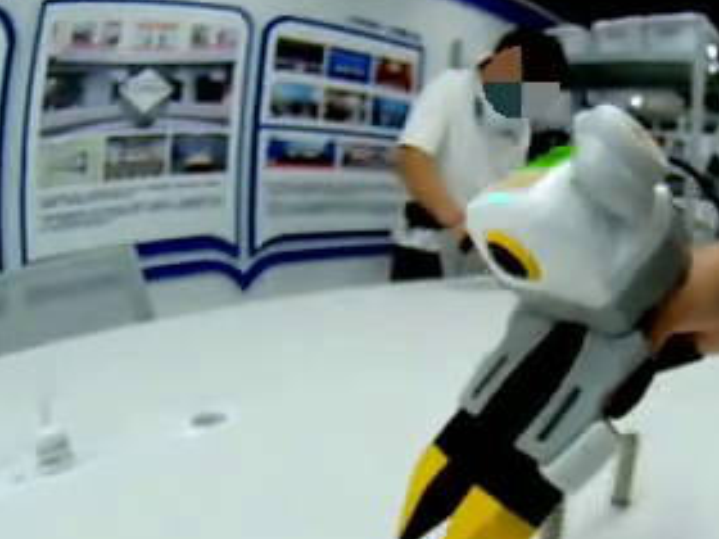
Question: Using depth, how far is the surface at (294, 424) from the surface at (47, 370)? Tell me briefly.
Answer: Somewhere around 48.8 cm.

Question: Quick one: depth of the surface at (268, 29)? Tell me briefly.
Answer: 232.3 cm, roughly.

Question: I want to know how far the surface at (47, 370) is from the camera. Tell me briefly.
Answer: 74.6 cm from the camera.

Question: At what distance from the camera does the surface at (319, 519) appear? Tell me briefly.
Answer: Somewhere near 35.0 cm.

